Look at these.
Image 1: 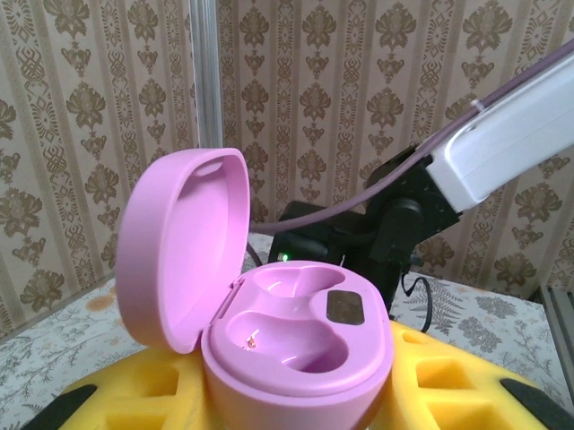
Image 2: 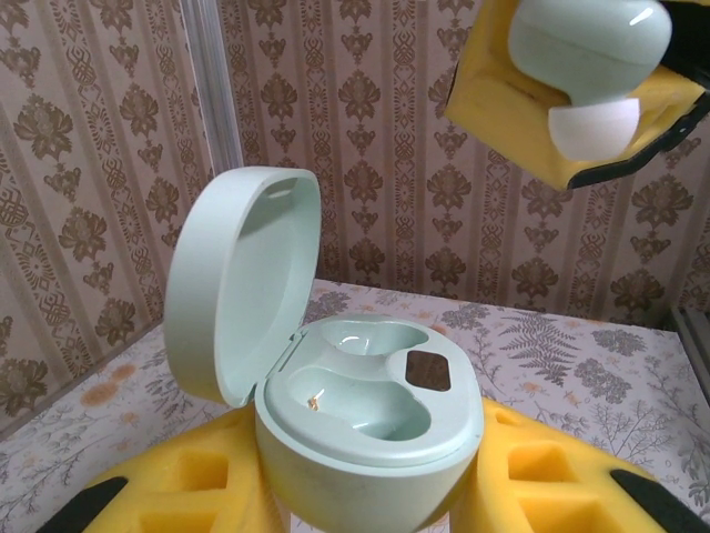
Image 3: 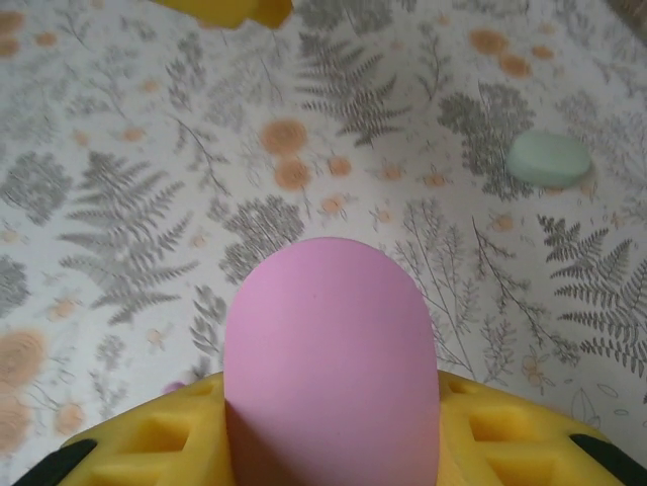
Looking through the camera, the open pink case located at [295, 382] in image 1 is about 57 mm away.
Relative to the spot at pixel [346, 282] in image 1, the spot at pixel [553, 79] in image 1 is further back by 144 mm.
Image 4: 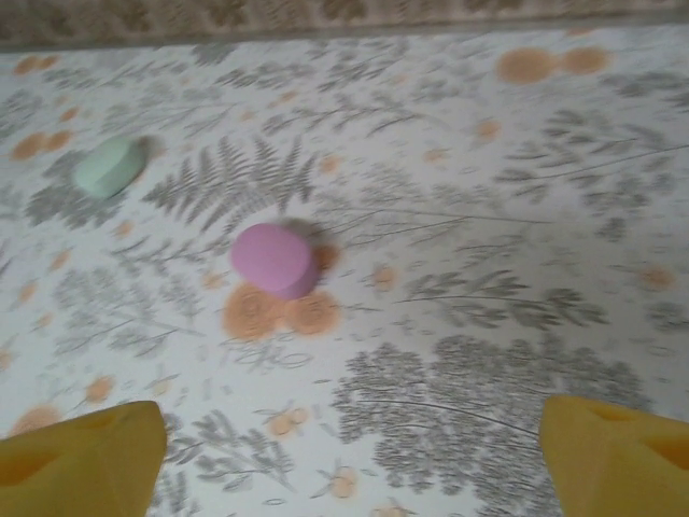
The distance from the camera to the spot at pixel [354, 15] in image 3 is 416 mm.
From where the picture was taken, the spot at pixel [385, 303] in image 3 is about 72 mm away.
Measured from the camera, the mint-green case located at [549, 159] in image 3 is 302 mm away.
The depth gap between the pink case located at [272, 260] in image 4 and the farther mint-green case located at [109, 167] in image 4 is 90 mm.
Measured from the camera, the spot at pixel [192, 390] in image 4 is 264 mm away.
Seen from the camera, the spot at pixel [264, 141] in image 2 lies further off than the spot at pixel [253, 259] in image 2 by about 662 mm.
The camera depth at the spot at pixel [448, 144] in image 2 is 636 mm.
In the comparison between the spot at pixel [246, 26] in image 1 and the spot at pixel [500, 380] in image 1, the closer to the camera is the spot at pixel [500, 380] in image 1.
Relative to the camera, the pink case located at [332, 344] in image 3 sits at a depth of 71 mm.
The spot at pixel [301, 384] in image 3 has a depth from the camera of 70 mm.
